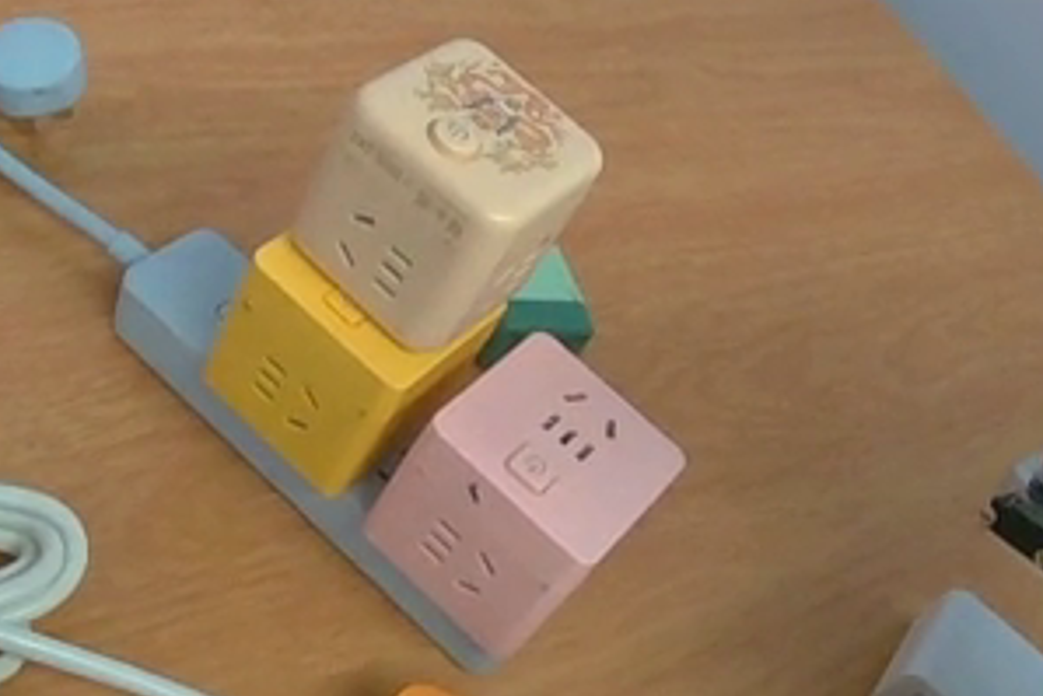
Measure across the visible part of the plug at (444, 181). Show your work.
Real span ≈ 7.5 cm
Endpoints: (352, 294), (527, 81)
Span in pixels = √((527 - 352)² + (294 - 81)²) = 276 px
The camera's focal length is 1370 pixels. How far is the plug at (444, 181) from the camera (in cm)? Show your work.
Distance from the camera = focal length × real span / span in pixels = 1370 × 7.5 / 276 = 37.2 cm
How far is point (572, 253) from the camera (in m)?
0.569
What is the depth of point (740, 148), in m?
0.660
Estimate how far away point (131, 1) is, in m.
0.570
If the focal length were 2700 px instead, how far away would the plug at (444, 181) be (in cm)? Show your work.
Distance from the camera = focal length × real span / span in pixels = 2700 × 7.5 / 276 = 73.4 cm
